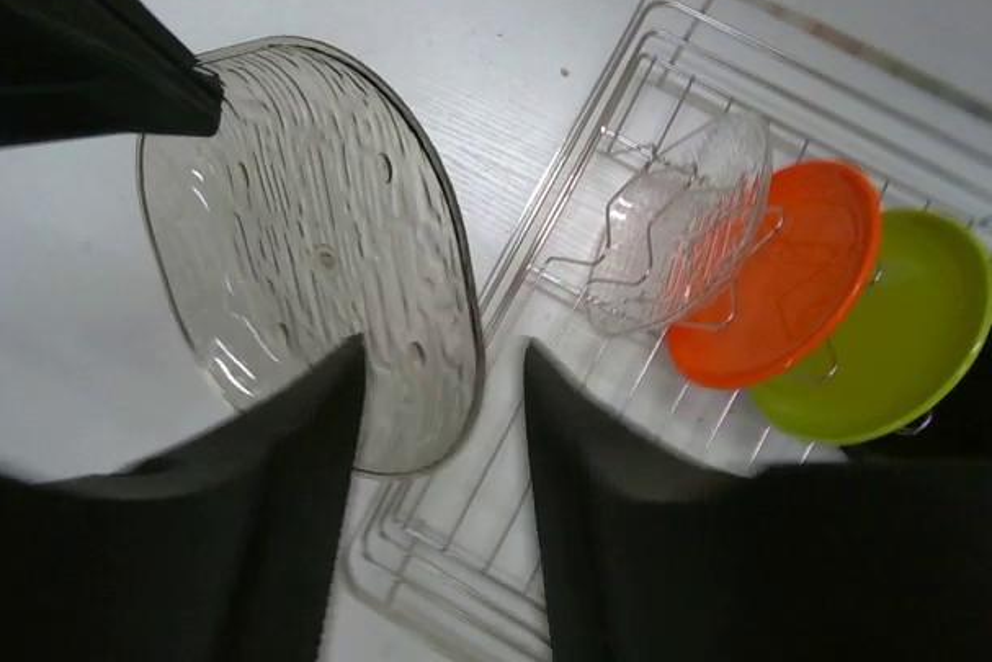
1. What lateral correction lines the TCP up with the lime green plate at <914, 331>? Roughly is fine. Answer in a sentence.
The side-to-side move that centers the gripper on the lime green plate at <914, 331> is 0.24 m to the right.
2. How far is it from the fingertips to the orange plate at <801, 281>? Roughly is fine. Answer in a sentence.
The Euclidean distance from the gripper fingertips to the orange plate at <801, 281> is 0.27 m.
3. Identify whether the dish rack at <442, 556> is left or right of the gripper in the image. Answer in a sentence.
To bring the tool in line with the dish rack at <442, 556>, nudge it left.
4. how far ahead of the gripper tips is the dish rack at <442, 556> along its axis
Roughly is fine. Answer in a sentence.
Along where the gripper points, the separation between its tips and the dish rack at <442, 556> is 0.05 m.
